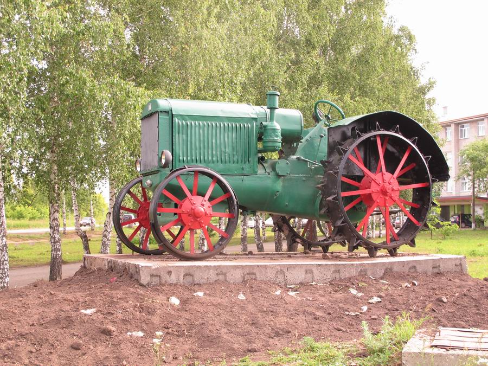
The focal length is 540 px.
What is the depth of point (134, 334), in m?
5.184
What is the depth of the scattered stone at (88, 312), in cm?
554.7
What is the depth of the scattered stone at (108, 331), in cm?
512.5
